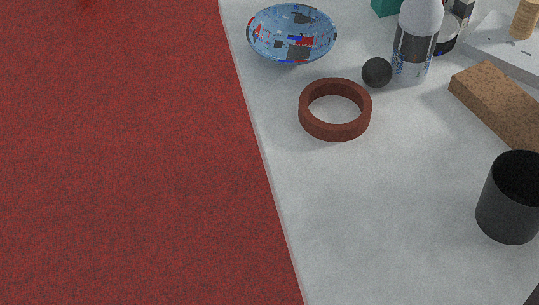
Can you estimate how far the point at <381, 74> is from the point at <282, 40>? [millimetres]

169 mm.

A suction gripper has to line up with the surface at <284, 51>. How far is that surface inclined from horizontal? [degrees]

0 deg.

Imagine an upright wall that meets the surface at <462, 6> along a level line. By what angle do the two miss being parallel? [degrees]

0 deg.

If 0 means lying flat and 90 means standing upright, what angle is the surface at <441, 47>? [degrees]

90 deg.

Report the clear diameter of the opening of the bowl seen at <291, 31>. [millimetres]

125 mm.

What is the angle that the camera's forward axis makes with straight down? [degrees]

39 deg.

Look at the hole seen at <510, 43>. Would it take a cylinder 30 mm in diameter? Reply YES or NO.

NO.

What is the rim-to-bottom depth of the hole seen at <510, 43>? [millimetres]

3 mm.

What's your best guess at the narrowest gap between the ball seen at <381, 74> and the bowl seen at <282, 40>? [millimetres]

52 mm.

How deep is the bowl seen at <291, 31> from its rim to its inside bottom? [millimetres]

27 mm.

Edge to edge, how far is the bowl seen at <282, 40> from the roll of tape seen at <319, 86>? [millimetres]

31 mm.

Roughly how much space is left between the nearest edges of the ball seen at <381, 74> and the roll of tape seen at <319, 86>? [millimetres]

16 mm.

